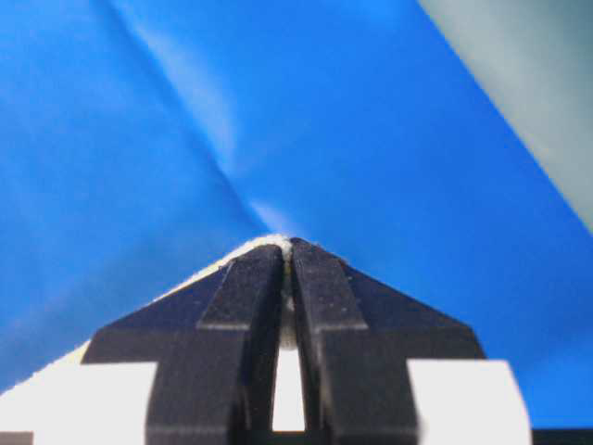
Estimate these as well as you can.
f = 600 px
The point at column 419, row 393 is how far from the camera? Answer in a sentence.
The image puts the point at column 419, row 393 at a depth of 7.4 cm.
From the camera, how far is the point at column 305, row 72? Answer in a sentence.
The image puts the point at column 305, row 72 at a depth of 28.8 cm.
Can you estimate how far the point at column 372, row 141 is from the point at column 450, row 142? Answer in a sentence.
Taking depth into account, the point at column 450, row 142 and the point at column 372, row 141 are 3.6 cm apart.
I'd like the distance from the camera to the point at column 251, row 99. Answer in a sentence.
The point at column 251, row 99 lies at roughly 28.5 cm from the camera.
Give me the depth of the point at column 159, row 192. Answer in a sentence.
The point at column 159, row 192 sits 27.5 cm from the camera.
